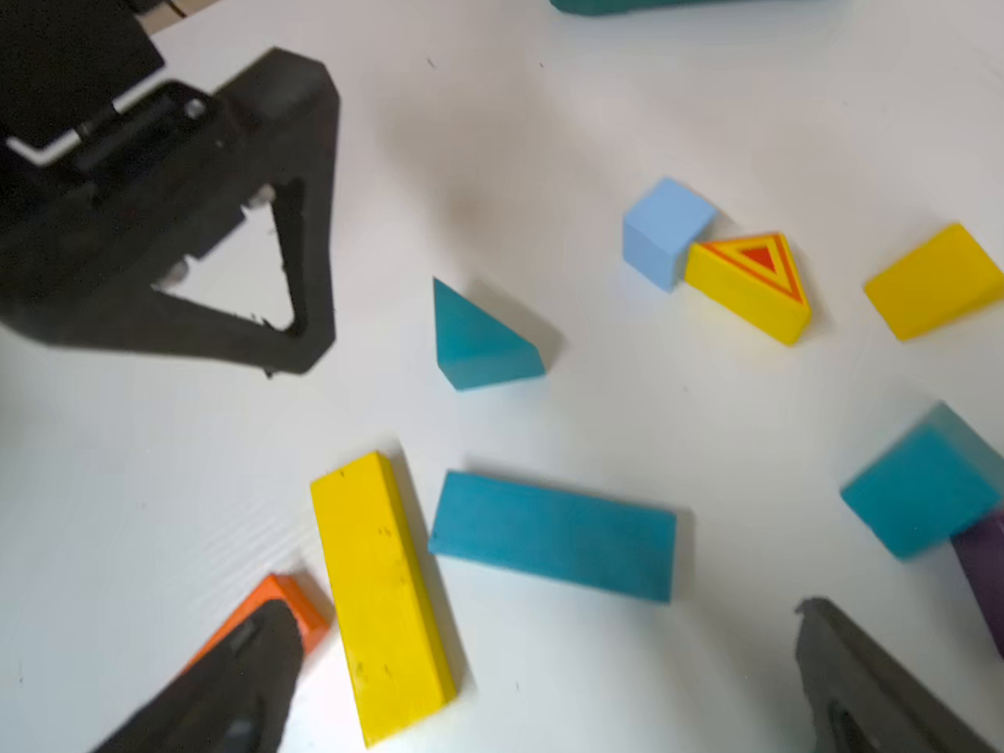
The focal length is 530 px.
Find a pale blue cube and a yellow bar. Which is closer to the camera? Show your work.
Pale blue cube: at (664, 230), depth ≈ 23.2 cm
Yellow bar: at (381, 593), depth ≈ 19.5 cm
Depths: 19.5 < 23.2
Closer: yellow bar
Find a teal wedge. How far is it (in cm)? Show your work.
Pixel: (476, 343)
Opposite edges: (450, 382), (495, 318)
Apparent size = √((495 − 450)² + (382 − 318)²) = 78 px
Actual size ≈ 3.3 cm
Distance from the camera = focal length × actual size ÷ apparent size = 530 × 3.3 ÷ 78 = 22.4 cm
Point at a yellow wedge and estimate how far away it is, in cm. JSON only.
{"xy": [935, 278], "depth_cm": 21.9}
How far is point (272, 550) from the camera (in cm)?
21.6
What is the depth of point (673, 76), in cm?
30.7
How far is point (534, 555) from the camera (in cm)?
19.3
